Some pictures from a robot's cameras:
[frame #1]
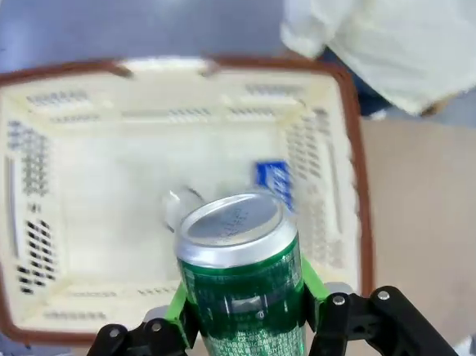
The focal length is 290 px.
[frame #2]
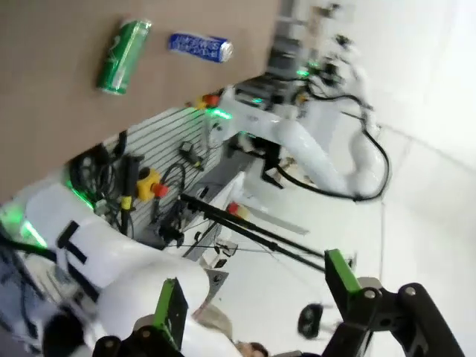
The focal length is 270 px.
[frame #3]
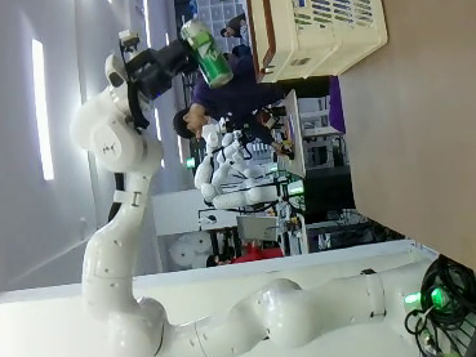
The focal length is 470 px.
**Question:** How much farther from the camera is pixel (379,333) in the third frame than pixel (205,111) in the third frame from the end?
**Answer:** 63.4 cm.

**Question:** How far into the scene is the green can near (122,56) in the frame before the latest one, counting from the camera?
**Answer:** 35.3 cm.

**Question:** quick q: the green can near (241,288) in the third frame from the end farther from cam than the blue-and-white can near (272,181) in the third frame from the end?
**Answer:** Nope.

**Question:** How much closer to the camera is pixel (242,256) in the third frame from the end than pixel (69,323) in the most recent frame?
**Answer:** 102.6 cm.

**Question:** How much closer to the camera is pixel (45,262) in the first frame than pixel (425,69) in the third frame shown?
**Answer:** 31.8 cm.

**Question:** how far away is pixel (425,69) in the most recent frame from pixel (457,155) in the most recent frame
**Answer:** 14.3 cm.

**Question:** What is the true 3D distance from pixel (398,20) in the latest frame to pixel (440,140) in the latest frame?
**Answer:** 21.5 cm.

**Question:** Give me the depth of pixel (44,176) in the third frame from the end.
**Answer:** 33.9 cm.

